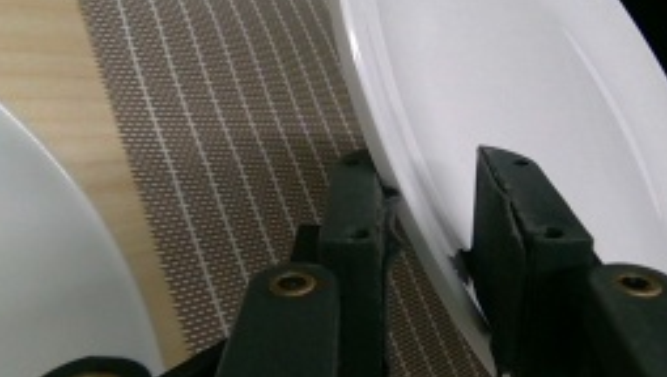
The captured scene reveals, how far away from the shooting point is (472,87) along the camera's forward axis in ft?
0.55

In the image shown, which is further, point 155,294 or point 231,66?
point 231,66

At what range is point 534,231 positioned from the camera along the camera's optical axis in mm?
73

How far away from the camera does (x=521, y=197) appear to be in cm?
8.1

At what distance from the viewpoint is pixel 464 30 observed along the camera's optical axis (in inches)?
6.81

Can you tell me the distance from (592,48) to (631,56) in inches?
0.86

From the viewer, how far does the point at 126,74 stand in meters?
0.19

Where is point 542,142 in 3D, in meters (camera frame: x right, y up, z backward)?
(0.070, 0.015, -0.185)

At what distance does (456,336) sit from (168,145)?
13.4 cm

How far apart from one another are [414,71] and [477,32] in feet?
0.14

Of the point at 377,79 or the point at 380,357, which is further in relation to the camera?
the point at 377,79

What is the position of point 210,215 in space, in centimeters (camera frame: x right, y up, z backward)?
(-3.8, -0.8, -18.2)

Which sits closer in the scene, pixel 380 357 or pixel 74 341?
pixel 380 357

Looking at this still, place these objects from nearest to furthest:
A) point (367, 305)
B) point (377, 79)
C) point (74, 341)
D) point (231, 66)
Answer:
point (367, 305)
point (377, 79)
point (74, 341)
point (231, 66)

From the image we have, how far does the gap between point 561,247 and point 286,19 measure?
0.21 meters

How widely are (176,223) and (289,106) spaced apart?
0.08 metres

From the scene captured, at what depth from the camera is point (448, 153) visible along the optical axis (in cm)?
14.7

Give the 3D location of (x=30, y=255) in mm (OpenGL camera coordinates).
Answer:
(-65, -14, -128)

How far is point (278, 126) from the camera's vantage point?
220mm

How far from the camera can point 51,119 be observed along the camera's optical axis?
164mm

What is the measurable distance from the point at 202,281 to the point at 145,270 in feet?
0.06

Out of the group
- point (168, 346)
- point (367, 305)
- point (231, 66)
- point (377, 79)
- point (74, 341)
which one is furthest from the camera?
point (231, 66)

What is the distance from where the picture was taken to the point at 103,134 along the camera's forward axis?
0.17 meters
